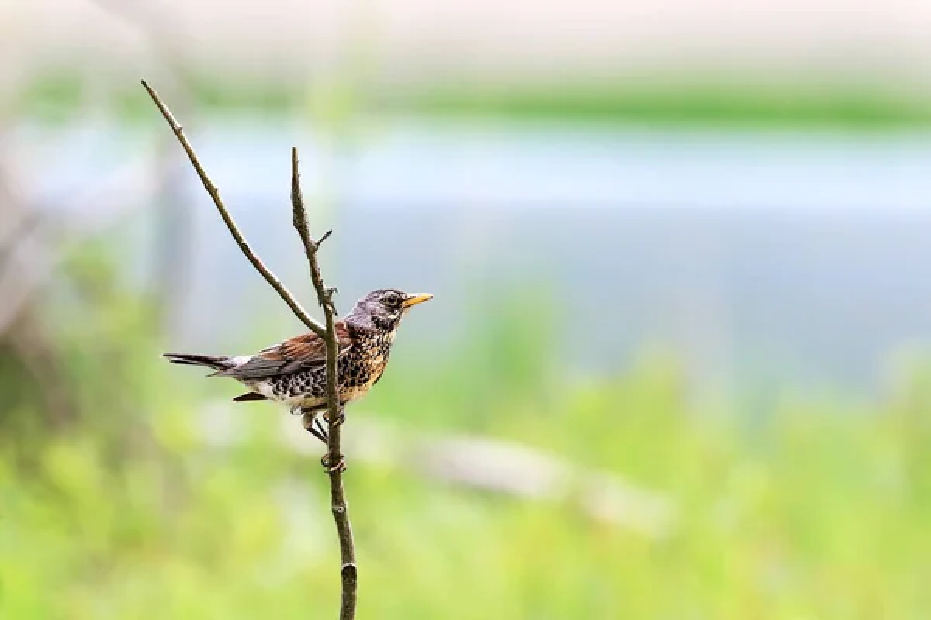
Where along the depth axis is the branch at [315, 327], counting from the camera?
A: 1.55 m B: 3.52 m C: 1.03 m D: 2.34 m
A

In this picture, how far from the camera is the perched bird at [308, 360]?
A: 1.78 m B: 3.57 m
A

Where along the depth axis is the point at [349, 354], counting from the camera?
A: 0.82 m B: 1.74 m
B

